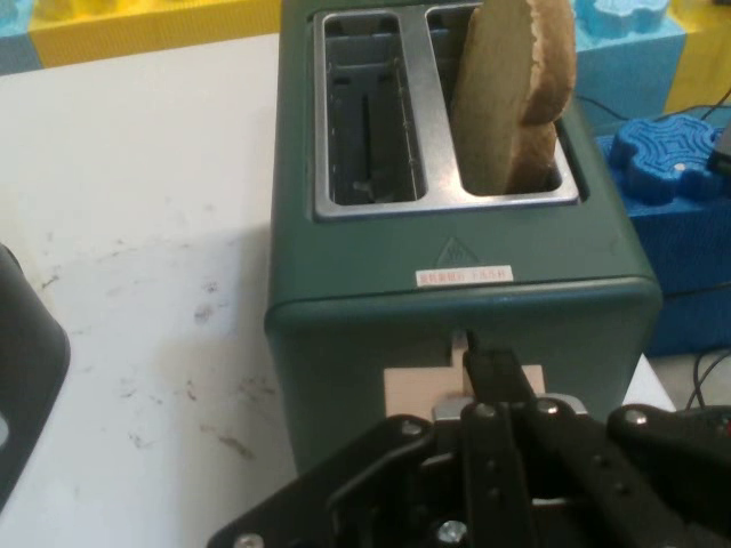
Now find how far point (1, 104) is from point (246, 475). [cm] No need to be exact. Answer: 41cm or so.
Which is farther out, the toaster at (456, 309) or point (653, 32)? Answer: The farther one is point (653, 32).
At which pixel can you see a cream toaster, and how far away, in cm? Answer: I can't spot any cream toaster.
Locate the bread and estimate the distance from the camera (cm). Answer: (513, 91), 25cm
